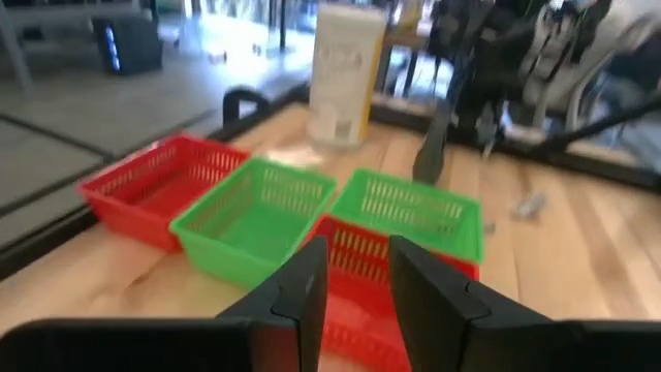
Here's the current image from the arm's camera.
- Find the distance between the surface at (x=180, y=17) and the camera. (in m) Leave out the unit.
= 4.88
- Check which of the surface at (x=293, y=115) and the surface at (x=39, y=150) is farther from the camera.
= surface at (x=39, y=150)
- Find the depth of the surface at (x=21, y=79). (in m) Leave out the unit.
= 2.67
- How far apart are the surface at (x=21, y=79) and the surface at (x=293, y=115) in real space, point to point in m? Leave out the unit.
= 3.22
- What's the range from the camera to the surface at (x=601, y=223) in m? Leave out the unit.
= 0.49
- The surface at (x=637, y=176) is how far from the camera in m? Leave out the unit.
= 0.59
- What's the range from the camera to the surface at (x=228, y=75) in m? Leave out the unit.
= 3.59
